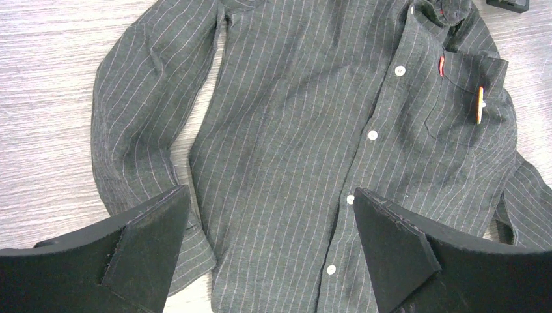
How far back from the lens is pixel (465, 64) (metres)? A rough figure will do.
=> Roughly 0.34 m
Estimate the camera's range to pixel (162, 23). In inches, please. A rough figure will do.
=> Roughly 12 in
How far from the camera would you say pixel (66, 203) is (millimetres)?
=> Roughly 300 mm
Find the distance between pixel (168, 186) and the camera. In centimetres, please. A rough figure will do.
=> Roughly 25 cm
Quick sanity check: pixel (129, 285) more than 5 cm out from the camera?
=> Yes
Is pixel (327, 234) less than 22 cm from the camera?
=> No
